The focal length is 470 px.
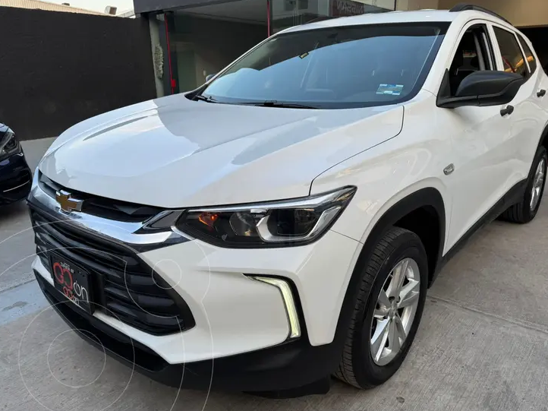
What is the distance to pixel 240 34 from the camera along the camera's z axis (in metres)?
13.7

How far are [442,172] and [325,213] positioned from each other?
92 centimetres

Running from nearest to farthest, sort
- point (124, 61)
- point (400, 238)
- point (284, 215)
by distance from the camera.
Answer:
point (284, 215) < point (400, 238) < point (124, 61)

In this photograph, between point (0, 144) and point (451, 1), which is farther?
point (451, 1)

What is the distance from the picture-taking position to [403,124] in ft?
6.95

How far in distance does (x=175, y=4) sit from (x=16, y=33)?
3462 mm

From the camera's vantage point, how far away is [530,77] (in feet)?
12.5

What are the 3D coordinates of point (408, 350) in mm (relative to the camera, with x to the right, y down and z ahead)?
(703, 756, 2411)

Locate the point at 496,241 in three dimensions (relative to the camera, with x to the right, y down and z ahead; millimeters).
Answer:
(1921, 309, 3998)

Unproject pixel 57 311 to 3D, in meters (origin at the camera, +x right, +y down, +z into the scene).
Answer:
(-1.04, 0.51, 2.26)

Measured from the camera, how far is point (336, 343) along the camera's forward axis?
176 centimetres

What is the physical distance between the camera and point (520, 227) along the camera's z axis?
4.33 m

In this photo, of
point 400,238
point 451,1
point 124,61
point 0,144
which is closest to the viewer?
point 400,238

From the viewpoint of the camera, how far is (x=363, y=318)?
1871 mm

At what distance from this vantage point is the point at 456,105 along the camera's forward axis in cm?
240

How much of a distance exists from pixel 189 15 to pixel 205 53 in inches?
60.9

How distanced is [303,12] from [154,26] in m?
4.79

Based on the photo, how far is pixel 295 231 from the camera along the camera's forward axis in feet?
5.30

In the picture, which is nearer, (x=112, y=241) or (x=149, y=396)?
(x=112, y=241)

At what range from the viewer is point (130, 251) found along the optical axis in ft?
5.34

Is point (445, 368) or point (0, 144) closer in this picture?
point (445, 368)

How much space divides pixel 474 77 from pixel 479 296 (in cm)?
148

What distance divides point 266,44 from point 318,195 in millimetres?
2251
